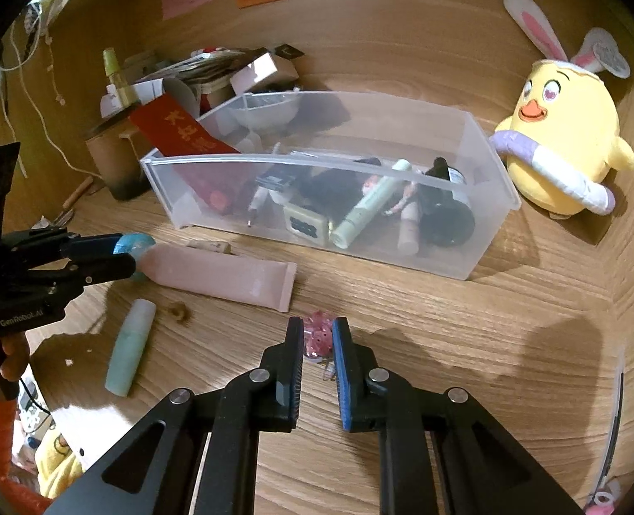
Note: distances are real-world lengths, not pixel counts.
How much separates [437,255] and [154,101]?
0.255m

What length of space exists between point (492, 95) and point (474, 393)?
1.156 ft

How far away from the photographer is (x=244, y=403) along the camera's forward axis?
2.40 inches

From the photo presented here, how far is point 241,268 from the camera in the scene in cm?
16.5

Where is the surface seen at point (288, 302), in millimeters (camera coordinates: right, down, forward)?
(-18, 28, 158)

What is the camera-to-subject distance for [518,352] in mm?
120

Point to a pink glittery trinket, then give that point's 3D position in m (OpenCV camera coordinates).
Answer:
(317,334), at (0.000, 0.042, 0.137)

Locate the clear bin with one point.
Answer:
(478, 252)

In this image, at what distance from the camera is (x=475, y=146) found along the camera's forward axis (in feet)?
0.566

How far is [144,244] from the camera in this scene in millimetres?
160

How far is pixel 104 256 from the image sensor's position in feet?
0.433

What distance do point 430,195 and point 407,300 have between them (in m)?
0.069

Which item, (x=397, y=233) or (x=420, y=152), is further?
(x=420, y=152)

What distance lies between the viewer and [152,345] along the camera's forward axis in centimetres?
14.2

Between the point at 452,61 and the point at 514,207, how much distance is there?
0.895ft

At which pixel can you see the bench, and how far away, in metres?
(465, 344), 0.131 metres

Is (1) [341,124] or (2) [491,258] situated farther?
(1) [341,124]

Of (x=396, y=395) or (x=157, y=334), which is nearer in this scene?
(x=396, y=395)

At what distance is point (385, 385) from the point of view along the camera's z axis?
7.0cm

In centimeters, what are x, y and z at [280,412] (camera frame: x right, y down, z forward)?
(-1.0, 4.4, 6.3)
